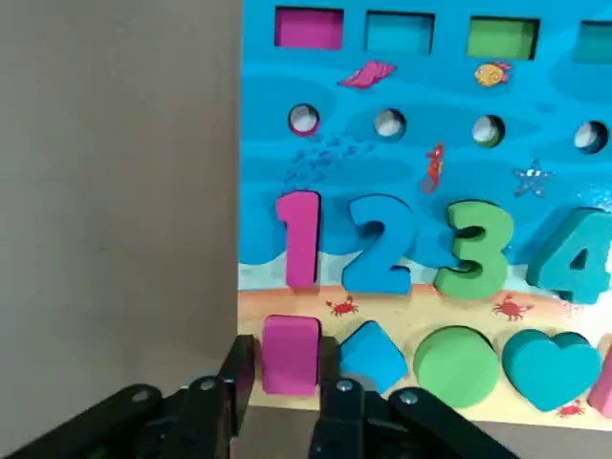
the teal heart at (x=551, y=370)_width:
3.5 centimetres
